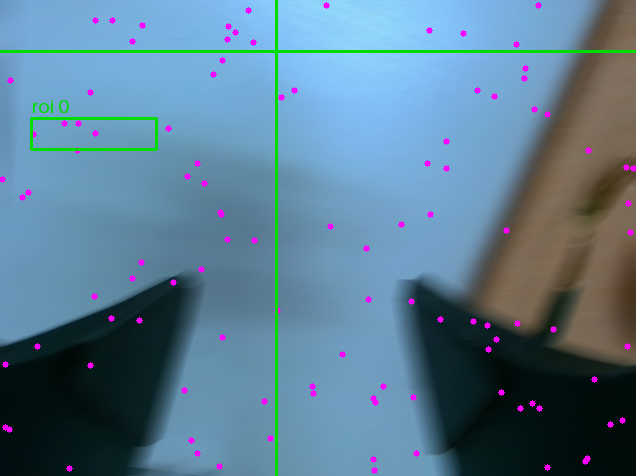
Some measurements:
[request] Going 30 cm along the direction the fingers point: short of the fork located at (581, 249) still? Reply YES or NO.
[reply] NO
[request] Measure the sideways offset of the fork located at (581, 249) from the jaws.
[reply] right by 22.3 cm
